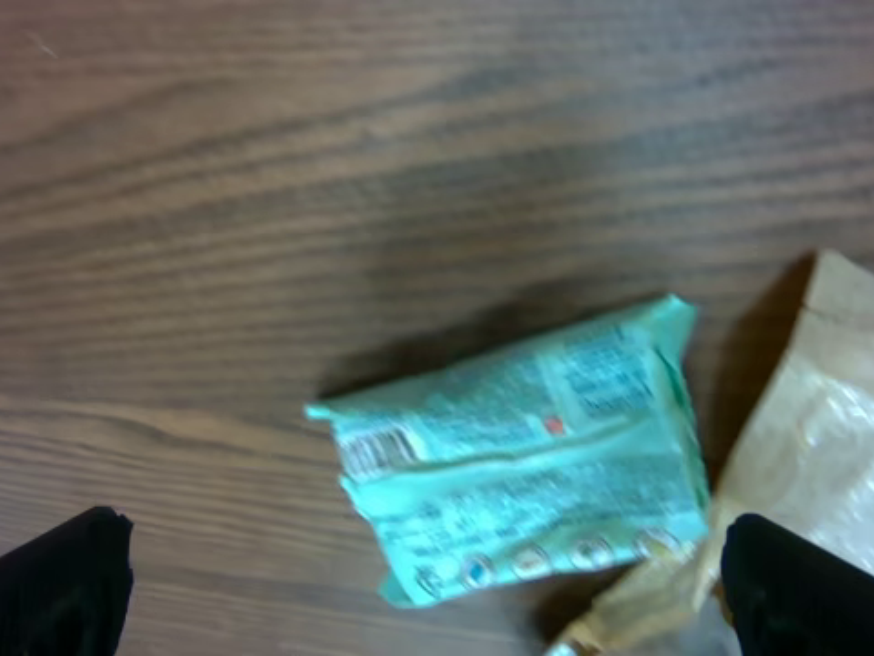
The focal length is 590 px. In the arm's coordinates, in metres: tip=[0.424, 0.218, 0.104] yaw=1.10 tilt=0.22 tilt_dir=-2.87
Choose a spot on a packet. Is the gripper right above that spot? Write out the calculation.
Packet: pixel (519, 447)
Where the gripper would land: (485, 365)
Gap right in the picture: about 0.011 m
Gap up in the picture: about -0.024 m
Picture right, in the arm's axes = (cos(yaw), sin(yaw)) = (cos(1.10), sin(1.10)) = (0.454, 0.891)
Picture up, in the arm's axes = (-sin(yaw), cos(yaw)) = (-0.891, 0.454)
Move = gap right * picture right + gap up * picture up = 0.011 * (0.454, 0.891) + (-0.024) * (-0.891, 0.454) = (0.026, -0.001) m
New position = tip + move = (0.424, 0.218) + (0.026, -0.001) = (0.450, 0.217) m
Length of the move = sqrt(0.026^2 + (-0.001)^2) = 0.026 m
Lined up (within 0.02 m)? 0.026 >= 0.02, so no
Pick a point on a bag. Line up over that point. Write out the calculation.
Bag: pixel (847, 454)
Where the gripper would land: (485, 365)
Gap right in the picture: about 0.090 m
Gap up in the picture: about -0.008 m
Picture right, in the arm's axes = (cos(yaw), sin(yaw)) = (cos(1.10), sin(1.10)) = (0.454, 0.891)
Picture up, in the arm's axes = (-sin(yaw), cos(yaw)) = (-0.891, 0.454)
Move = gap right * picture right + gap up * picture up = 0.090 * (0.454, 0.891) + (-0.008) * (-0.891, 0.454) = (0.048, 0.077) m
New position = tip + move = (0.424, 0.218) + (0.048, 0.077) = (0.472, 0.295) m
Length of the move = sqrt(0.048^2 + 0.077^2) = 0.091 m
Lined up to begin with (within 0.02 m)? 0.091 >= 0.02, so no
